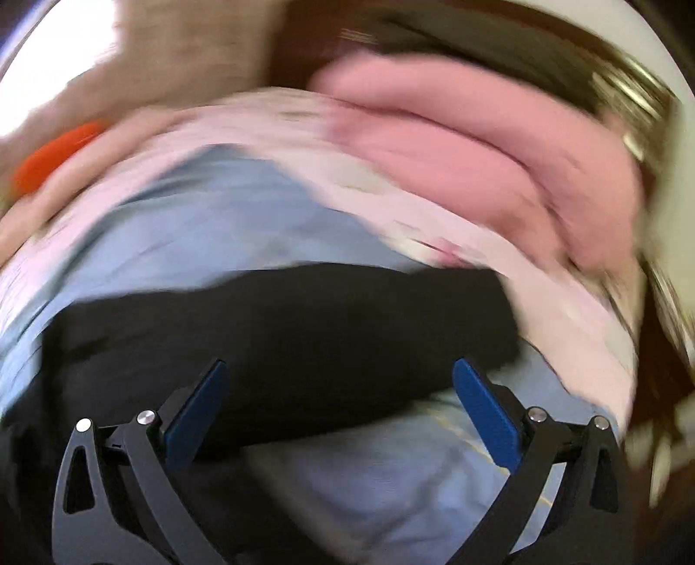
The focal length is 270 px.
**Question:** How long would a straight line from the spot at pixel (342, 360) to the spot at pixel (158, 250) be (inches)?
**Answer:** 12.8 in.

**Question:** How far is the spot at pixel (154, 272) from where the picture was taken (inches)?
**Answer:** 12.0 in.

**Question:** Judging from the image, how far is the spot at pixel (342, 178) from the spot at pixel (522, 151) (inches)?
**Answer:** 11.8 in.

